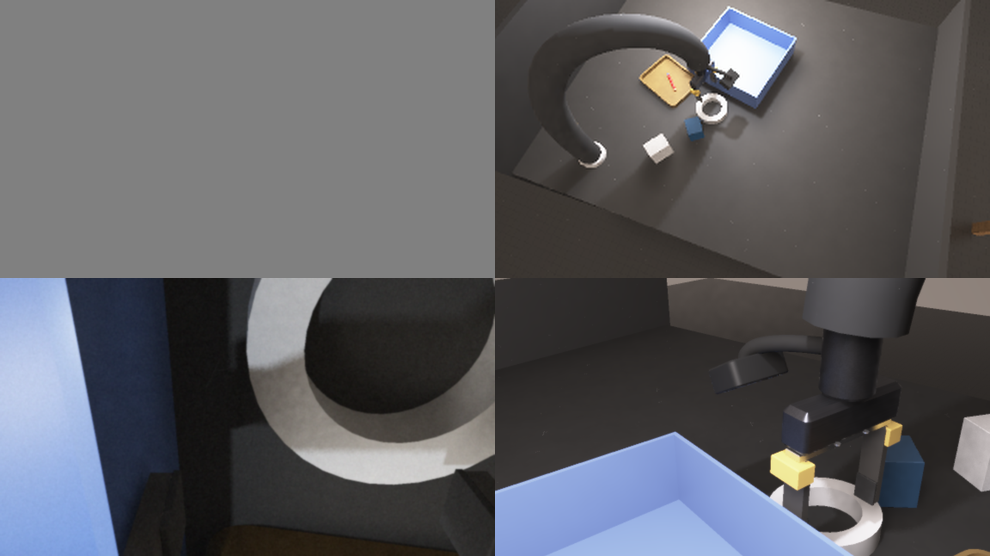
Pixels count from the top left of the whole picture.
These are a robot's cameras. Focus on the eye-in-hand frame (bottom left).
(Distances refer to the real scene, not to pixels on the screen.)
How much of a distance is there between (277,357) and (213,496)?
0.086 metres

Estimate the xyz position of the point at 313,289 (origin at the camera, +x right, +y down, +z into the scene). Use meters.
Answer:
(0.021, -0.040, 0.129)

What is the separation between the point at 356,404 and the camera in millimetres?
174

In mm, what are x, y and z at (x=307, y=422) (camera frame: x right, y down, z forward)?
(22, 2, 151)

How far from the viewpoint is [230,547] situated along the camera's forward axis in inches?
7.63

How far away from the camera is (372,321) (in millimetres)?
158

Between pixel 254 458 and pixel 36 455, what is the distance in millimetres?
97

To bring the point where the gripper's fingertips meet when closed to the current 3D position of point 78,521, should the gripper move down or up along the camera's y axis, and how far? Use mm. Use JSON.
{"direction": "down", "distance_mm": 26}

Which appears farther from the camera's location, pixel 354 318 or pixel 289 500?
pixel 289 500

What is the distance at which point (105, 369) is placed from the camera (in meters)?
0.090

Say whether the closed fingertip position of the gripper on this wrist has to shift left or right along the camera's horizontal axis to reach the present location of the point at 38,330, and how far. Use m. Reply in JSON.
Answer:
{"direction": "left", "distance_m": 0.101}

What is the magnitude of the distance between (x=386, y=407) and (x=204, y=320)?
3.33 inches

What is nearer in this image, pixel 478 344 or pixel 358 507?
pixel 478 344

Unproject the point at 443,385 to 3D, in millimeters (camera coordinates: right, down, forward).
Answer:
(82, -13, 170)

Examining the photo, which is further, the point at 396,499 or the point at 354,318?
the point at 396,499

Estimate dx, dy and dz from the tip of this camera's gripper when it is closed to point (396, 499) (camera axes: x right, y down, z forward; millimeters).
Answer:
(51, 15, 68)

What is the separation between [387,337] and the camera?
161 mm

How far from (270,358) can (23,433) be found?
11.5 cm

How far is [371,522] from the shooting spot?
205 millimetres

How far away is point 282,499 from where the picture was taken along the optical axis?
0.651ft

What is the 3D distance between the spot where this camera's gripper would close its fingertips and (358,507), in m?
0.080

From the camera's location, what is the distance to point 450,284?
0.152m

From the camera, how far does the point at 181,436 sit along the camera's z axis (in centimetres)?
18.2

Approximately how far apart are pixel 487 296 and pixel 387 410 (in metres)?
0.057

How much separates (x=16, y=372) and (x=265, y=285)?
0.107 metres
